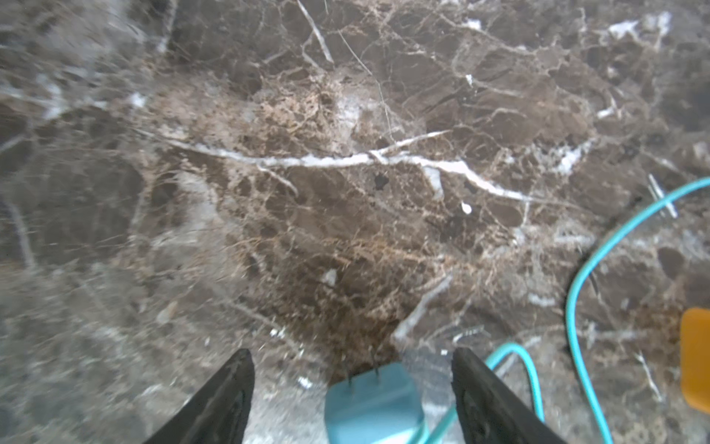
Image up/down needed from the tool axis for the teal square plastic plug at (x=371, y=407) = Down
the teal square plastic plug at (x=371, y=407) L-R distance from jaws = Right 1 centimeter
